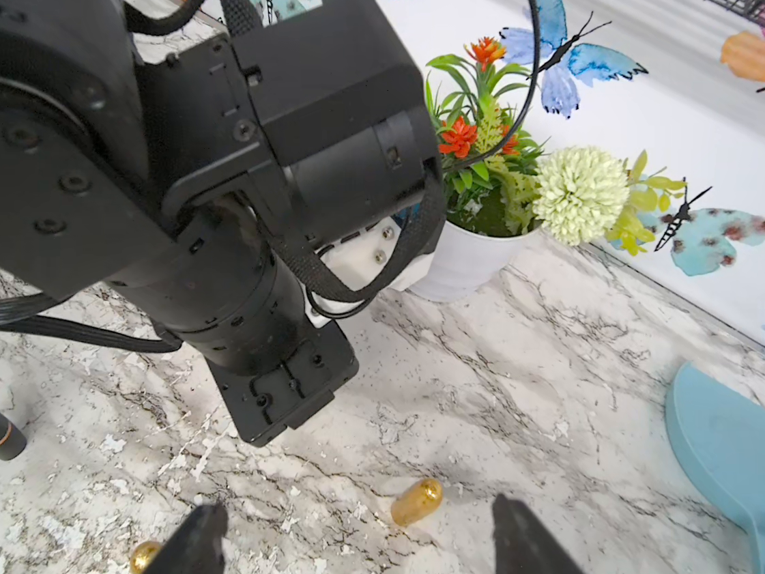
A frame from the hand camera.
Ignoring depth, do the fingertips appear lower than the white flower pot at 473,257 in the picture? Yes.
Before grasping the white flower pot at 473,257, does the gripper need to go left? No
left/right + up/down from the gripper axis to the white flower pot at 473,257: Shift 96 millimetres to the right and 64 millimetres down.
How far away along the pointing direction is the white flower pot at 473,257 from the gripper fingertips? 263 millimetres in the pointing direction.
